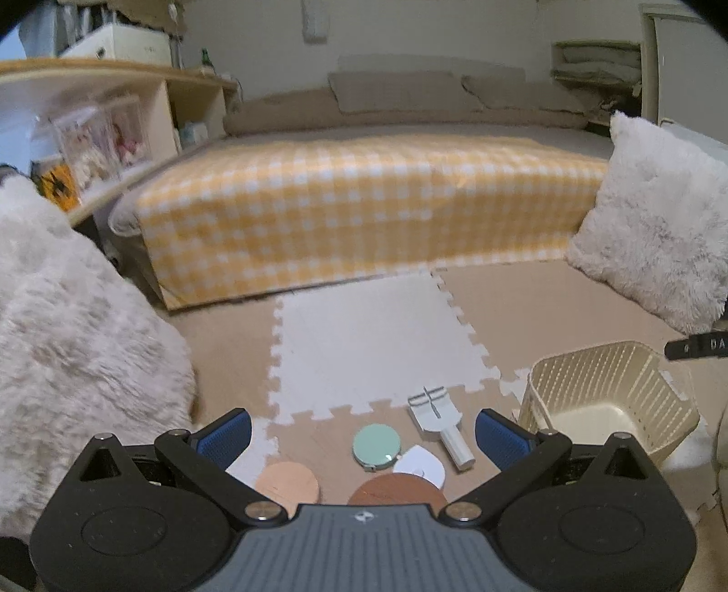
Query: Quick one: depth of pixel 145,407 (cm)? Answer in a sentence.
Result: Seen from the camera, pixel 145,407 lies at a depth of 26.6 cm.
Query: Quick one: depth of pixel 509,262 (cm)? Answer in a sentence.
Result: Seen from the camera, pixel 509,262 lies at a depth of 64.3 cm.
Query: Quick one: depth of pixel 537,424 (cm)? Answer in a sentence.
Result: Seen from the camera, pixel 537,424 lies at a depth of 25.8 cm.
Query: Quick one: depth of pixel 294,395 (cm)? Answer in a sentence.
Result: Seen from the camera, pixel 294,395 lies at a depth of 41.8 cm.
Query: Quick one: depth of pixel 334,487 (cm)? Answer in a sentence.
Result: Seen from the camera, pixel 334,487 lies at a depth of 31.7 cm.
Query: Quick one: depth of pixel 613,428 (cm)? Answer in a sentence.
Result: Seen from the camera, pixel 613,428 lies at a depth of 31.7 cm.
